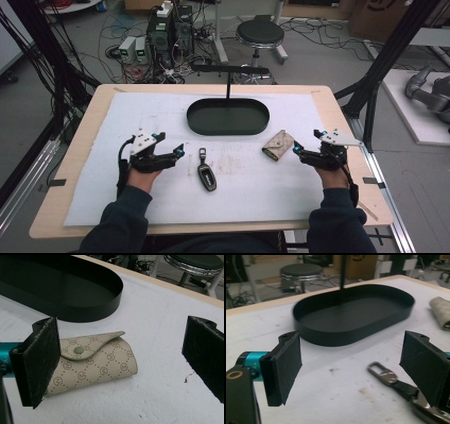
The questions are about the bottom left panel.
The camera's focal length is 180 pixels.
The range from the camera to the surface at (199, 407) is 0.202 m.
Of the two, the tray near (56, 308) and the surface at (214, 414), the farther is the tray near (56, 308).
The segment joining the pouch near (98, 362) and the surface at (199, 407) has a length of 0.125 m.
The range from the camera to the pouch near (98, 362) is 0.193 m.
